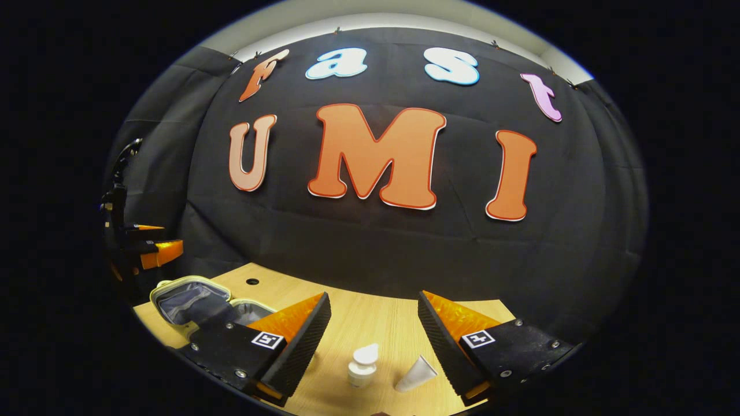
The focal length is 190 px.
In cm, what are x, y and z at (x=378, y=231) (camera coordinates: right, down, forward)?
(2.1, 5.5, 48.7)

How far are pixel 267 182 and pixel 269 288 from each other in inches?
15.90

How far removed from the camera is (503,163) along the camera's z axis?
0.38 metres

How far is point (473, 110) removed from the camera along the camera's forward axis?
0.37 m

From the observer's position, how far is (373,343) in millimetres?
347

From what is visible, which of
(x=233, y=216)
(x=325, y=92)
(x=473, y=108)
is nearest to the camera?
(x=473, y=108)

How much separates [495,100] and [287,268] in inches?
36.59

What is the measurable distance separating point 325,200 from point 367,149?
190 millimetres

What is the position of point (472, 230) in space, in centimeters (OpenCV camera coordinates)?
(27.0, 5.0, 44.1)

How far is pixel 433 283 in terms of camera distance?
20.19 inches

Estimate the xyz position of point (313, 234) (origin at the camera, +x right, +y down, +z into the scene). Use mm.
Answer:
(-173, 70, 528)

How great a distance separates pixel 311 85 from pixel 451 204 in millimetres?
594

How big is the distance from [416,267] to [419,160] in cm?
33.4

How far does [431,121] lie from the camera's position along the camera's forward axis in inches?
15.54

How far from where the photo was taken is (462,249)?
1.511 ft

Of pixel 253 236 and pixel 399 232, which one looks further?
pixel 253 236

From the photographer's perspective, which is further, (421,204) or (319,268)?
(319,268)

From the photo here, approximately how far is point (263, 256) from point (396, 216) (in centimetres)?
52.2

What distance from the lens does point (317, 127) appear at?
1.474ft

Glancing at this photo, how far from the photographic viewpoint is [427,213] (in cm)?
44.9

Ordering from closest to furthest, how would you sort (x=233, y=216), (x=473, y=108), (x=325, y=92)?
(x=473, y=108), (x=325, y=92), (x=233, y=216)

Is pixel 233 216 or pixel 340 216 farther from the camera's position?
pixel 233 216

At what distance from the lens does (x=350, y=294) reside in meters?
0.57
